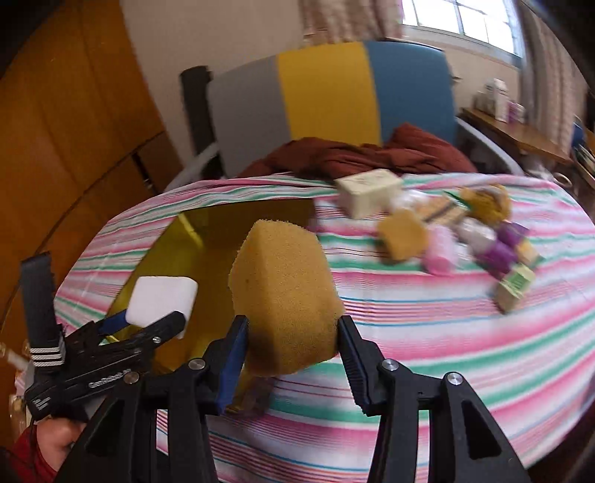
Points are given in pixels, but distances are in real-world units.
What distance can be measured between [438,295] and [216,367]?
25.1cm

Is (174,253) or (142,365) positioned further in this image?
(174,253)

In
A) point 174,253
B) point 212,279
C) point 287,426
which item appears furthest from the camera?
point 174,253

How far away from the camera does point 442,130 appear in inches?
27.63

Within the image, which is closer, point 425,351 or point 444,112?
point 425,351

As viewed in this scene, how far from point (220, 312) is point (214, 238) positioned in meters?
0.163

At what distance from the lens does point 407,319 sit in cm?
21.7

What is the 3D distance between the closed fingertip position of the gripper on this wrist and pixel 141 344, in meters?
0.113

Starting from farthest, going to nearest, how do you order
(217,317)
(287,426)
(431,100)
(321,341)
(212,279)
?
(431,100) > (212,279) > (217,317) > (287,426) > (321,341)

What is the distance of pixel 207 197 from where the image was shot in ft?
1.718

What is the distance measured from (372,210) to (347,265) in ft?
0.374

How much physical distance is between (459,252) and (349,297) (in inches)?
7.05

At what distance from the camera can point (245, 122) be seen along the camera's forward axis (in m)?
0.887

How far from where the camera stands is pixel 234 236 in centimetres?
38.3

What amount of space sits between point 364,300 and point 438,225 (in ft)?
0.496

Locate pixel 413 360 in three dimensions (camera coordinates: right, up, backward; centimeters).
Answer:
(11.8, -9.9, -18.4)

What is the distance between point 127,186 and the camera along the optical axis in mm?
943

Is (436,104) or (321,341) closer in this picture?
(321,341)

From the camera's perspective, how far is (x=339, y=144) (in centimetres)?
40.5

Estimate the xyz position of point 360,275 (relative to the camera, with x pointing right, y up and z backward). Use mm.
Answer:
(83, -20, -270)

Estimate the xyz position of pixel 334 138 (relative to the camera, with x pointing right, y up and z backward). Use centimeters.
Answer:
(17.8, 50.8, -85.5)

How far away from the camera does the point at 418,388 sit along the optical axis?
0.063m

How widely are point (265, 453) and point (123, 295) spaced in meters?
0.304

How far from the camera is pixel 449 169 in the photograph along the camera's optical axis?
47.7 centimetres

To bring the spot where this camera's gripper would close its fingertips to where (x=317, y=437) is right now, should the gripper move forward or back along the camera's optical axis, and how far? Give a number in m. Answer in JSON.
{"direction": "forward", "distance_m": 0.026}

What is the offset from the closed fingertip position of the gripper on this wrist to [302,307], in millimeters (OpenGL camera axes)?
(4, 12, 15)

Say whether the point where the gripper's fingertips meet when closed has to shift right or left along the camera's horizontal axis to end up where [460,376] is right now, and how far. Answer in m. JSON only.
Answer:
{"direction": "right", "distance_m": 0.062}
